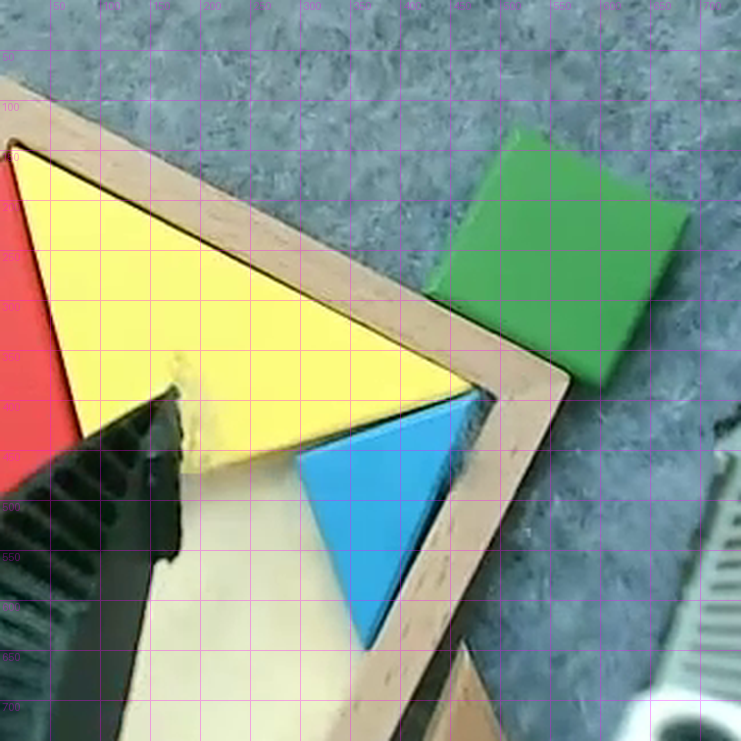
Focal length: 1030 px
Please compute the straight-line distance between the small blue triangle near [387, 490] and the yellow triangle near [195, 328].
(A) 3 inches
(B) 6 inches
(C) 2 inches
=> C
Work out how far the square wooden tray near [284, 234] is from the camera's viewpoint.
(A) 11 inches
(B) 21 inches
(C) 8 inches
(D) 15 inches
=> C
